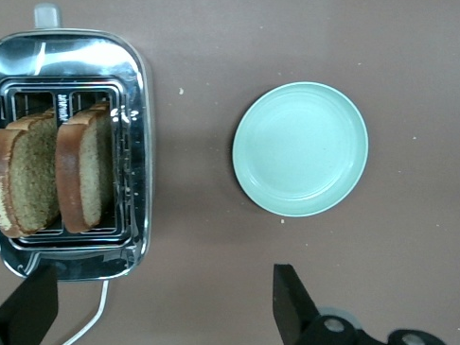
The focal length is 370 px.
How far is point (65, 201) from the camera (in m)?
0.303
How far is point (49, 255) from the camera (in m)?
0.360
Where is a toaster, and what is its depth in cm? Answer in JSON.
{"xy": [48, 67], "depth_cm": 33.0}
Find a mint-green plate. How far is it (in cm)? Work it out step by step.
Position in the image: (301, 138)
Edge pixels: (233, 149), (367, 149)
Apparent span = 367 - 233 = 134 px
Physical span: about 19.8 cm
Depth = focal length * physical span / apparent span = 370 * 19.8 / 134 = 54.7 cm
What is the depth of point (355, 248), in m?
0.587
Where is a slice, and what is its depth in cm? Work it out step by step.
Position in the image: (23, 147)
Edge pixels: (21, 118), (24, 235)
Apparent span = sqrt((24 - 21)^2 + (235 - 118)^2) = 117 px
Physical span: about 10.4 cm
Depth = focal length * physical span / apparent span = 370 * 10.4 / 117 = 32.9 cm
